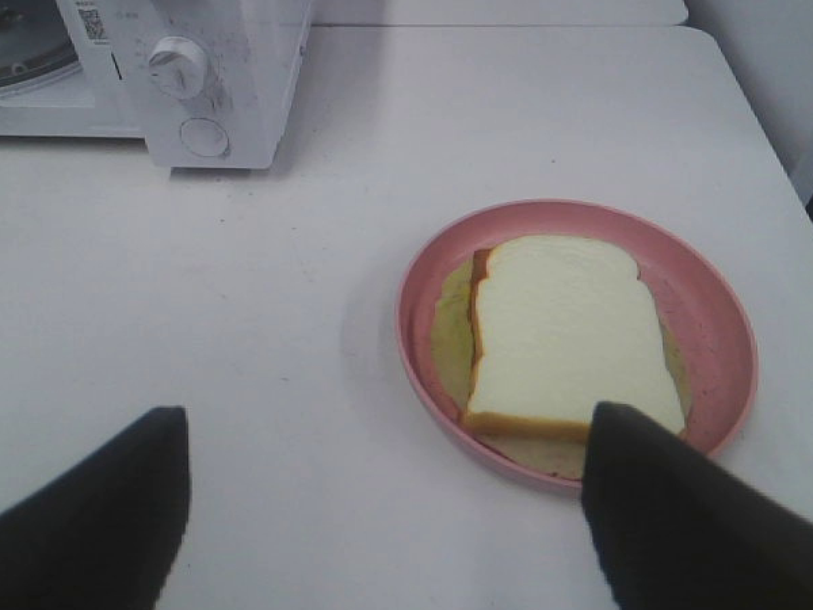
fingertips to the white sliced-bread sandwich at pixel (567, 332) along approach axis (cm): 23.3
